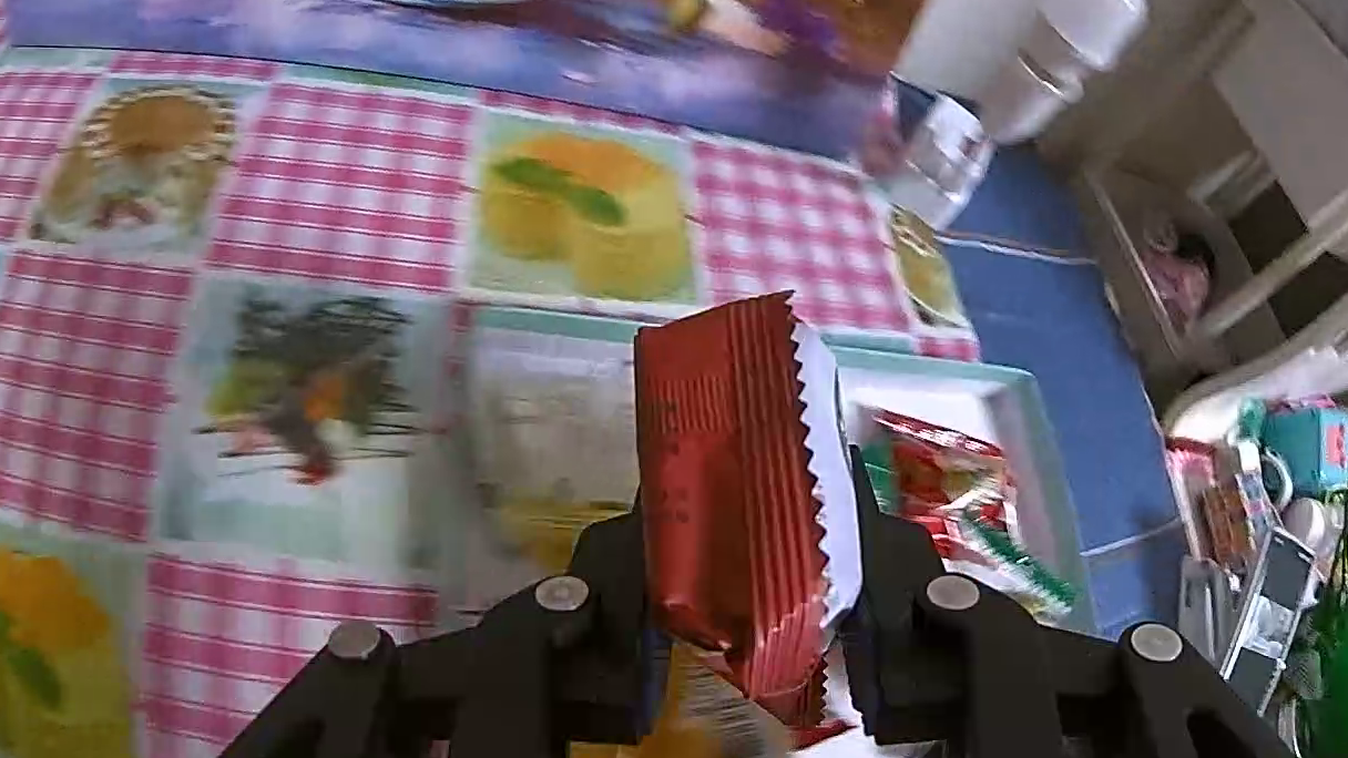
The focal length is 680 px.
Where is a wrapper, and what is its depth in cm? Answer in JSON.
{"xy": [746, 482], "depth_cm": 8.1}
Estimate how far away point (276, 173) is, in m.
0.272
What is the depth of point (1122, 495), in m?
0.387
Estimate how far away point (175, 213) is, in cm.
23.6
